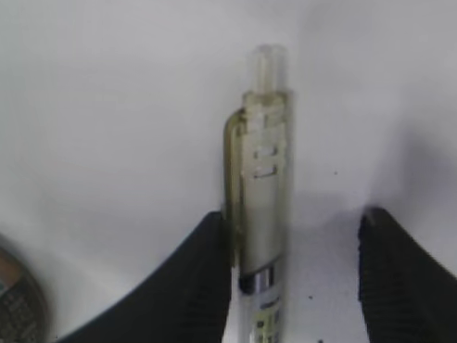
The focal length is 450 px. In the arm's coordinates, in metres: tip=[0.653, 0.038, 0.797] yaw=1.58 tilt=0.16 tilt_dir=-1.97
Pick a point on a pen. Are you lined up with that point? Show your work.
Pen: pixel (260, 229)
Where the gripper would land: (292, 223)
Gap right in the picture: about -0.007 m
Gap up in the picture: about 0.003 m
Picture right, in the arm's axes = (cos(yaw), sin(yaw)) = (cos(1.58), sin(1.58)) = (-0.009, 1.000)
Picture up, in the arm's axes = (-sin(yaw), cos(yaw)) = (-1.000, -0.009)
Move = gap right * picture right + gap up * picture up = -0.007 * (-0.009, 1.000) + 0.003 * (-1.000, -0.009) = (-0.003, -0.007) m
Target = tip + move = (0.653, 0.038) + (-0.003, -0.007) = (0.650, 0.031) m
Length of the move = sqrt((-0.003)^2 + (-0.007)^2) = 0.008 m
Lined up (within 0.02 m)? 0.008 < 0.02, so yes
